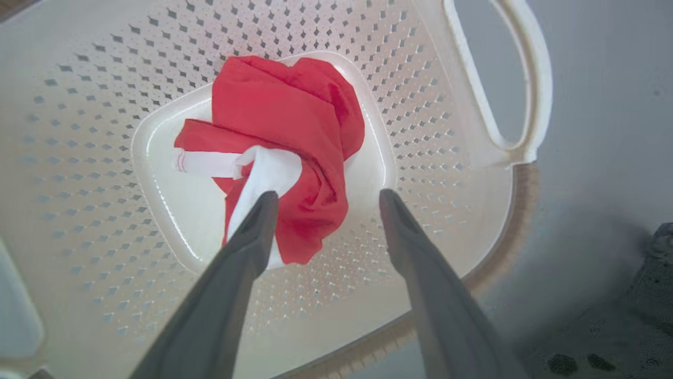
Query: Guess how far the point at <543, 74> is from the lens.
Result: 0.135 metres.
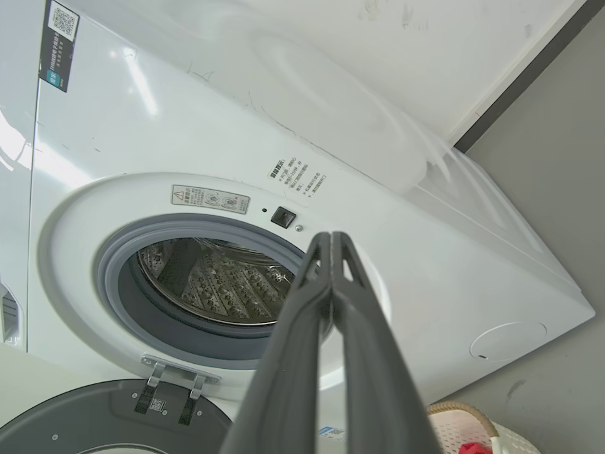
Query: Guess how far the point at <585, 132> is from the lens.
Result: 0.560 metres.
